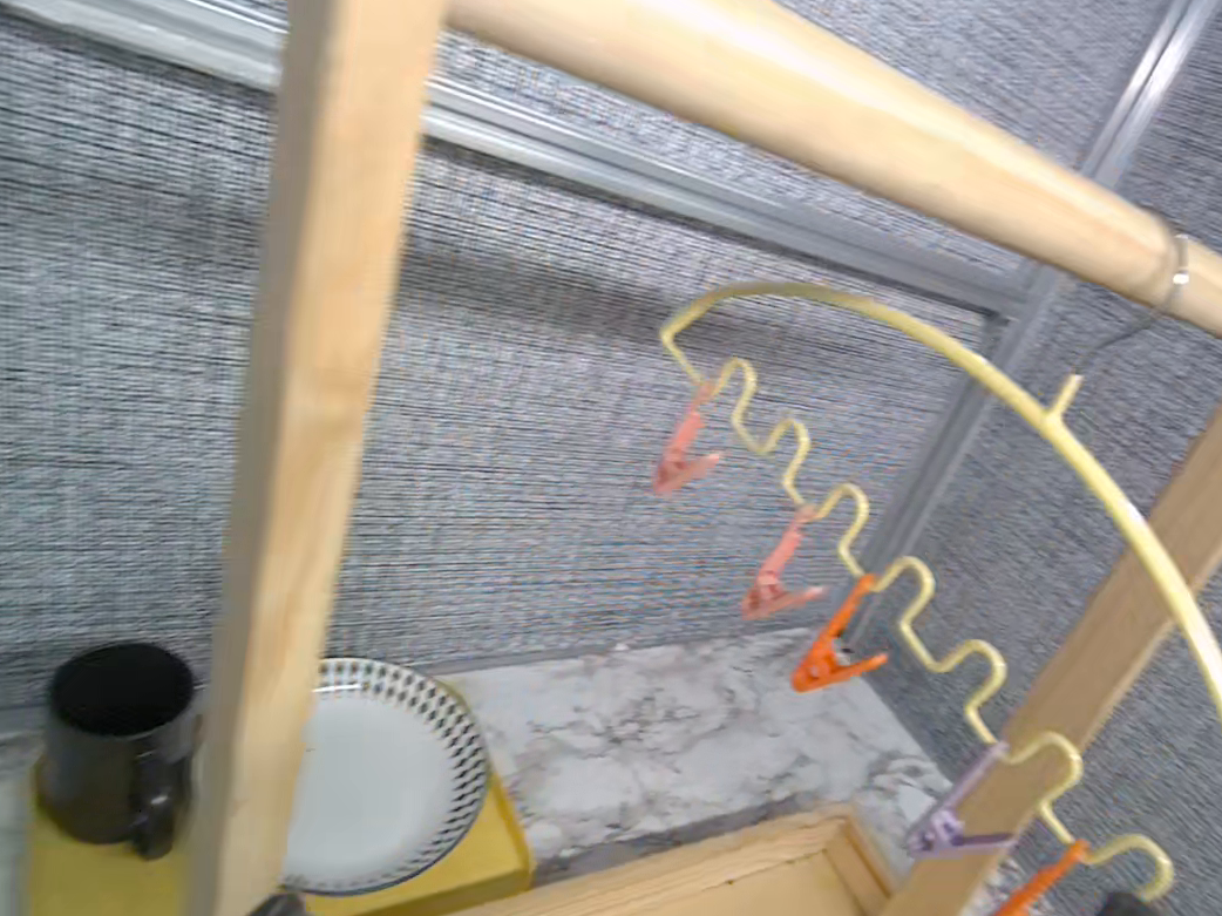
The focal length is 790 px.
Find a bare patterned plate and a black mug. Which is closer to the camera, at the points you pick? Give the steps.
Bare patterned plate: at (393, 780), depth ≈ 61.9 cm
Black mug: at (119, 701), depth ≈ 52.8 cm
Compare the depths: 52.8 < 61.9
Closer to the camera: black mug
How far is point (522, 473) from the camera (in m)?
0.724
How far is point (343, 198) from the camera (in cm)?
13.5
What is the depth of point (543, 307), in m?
0.648
